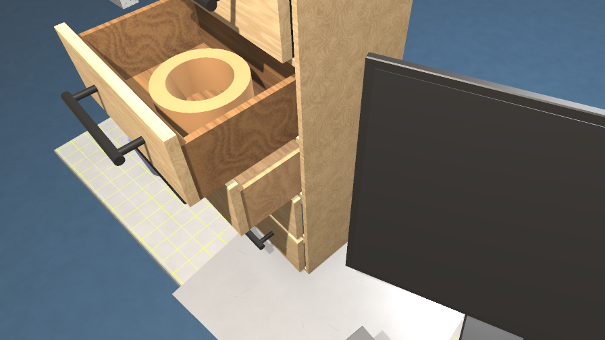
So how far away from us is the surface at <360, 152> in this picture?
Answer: 17.3 in.
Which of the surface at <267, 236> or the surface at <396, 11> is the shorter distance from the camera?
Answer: The surface at <396, 11> sits closer.
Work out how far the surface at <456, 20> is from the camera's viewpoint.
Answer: I'd estimate 97.4 in.
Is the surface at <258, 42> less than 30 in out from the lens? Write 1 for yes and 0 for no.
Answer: 1
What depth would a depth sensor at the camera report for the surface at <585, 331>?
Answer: About 19.3 in from the camera.
